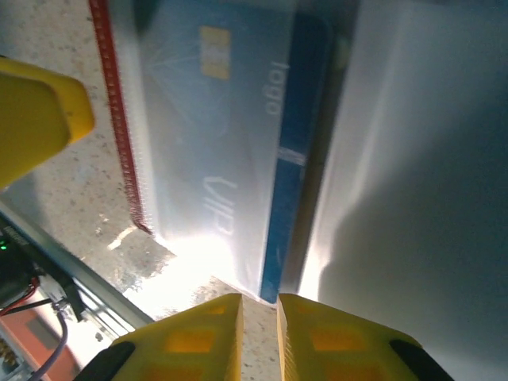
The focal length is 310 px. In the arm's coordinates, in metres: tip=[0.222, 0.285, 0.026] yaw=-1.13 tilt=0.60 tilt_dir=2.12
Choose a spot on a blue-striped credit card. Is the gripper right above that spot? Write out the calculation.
Blue-striped credit card: pixel (237, 143)
Spot straight below the gripper: (276, 289)
Error right in the image ≈ -0.012 m
Error up in the image ≈ 0.047 m
Image right, in the arm's axes = (cos(yaw), sin(yaw)) = (cos(-1.13), sin(-1.13)) = (0.427, -0.904)
Image up, in the arm's axes = (-sin(yaw), cos(yaw)) = (0.904, 0.427)
Move = error right · image right + error up · image up = -0.012 · (0.427, -0.904) + 0.047 · (0.904, 0.427) = (0.037, 0.031) m
New position = tip + move = (0.222, 0.285) + (0.037, 0.031) = (0.259, 0.316) m
Distance to move = √(0.037² + 0.031²) = 0.048 m
Lined up (within 0.02 m)? 0.048 ≥ 0.02, so no
